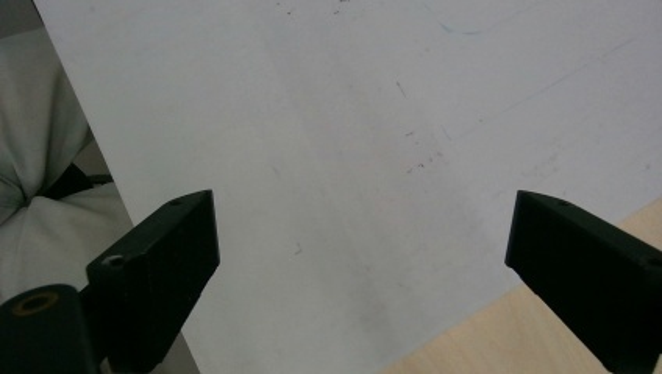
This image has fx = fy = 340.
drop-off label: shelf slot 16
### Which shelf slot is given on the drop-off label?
Slot 16

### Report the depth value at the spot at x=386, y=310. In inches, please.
10 in

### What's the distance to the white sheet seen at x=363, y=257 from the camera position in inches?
10 in

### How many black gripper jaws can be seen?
Two black gripper jaws can be seen.

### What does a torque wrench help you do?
It helps you tighten a bolt or nut to a set amount of turning force.

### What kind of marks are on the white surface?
It has faint scuffs and small, scattered dark and reddish marks.

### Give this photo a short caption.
Open gripper above a marked white surface

